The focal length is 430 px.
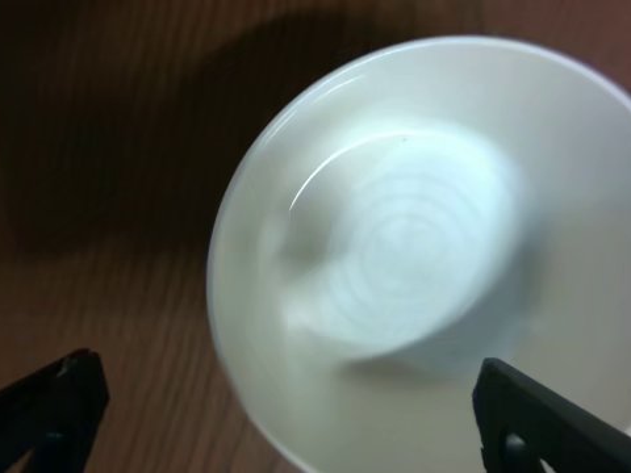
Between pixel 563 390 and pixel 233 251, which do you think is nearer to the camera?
pixel 233 251

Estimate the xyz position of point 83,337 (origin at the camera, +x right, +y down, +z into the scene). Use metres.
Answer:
(-0.086, 0.037, 0.152)

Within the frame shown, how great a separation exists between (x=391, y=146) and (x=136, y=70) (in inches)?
3.57

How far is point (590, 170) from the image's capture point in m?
0.122

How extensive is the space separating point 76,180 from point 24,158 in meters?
0.020

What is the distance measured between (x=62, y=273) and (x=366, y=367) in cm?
11.5

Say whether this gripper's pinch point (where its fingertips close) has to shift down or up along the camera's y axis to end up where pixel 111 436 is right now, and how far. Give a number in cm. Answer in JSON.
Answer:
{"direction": "down", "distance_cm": 4.2}

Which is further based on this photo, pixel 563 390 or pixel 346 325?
pixel 346 325

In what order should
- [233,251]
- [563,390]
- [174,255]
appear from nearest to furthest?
[233,251] < [563,390] < [174,255]

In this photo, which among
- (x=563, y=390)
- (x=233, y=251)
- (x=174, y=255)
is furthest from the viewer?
(x=174, y=255)

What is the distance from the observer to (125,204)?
14.7 cm

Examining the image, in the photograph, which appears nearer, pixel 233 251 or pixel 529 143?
pixel 233 251

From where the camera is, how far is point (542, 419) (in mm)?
74

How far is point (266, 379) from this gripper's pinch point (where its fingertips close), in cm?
2.8

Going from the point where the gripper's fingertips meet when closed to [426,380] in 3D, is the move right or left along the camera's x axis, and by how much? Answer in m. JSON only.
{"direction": "right", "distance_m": 0.045}

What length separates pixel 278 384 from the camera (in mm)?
125

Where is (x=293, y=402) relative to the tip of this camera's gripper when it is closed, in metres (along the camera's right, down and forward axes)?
(0.001, 0.015, 0.031)

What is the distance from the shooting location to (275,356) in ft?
0.443

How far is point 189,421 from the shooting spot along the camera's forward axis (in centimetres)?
15.7

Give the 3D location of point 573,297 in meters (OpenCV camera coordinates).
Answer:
(0.078, 0.019, 0.135)

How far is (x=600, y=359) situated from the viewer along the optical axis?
0.407 ft

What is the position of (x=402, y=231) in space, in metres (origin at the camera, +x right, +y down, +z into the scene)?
(0.030, -0.002, 0.149)

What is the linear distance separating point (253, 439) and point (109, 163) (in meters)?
0.114

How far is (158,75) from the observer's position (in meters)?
0.142

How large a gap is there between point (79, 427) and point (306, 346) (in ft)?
0.265

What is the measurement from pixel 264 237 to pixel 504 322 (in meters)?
0.086

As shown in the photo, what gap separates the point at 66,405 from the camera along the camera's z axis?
0.255 ft
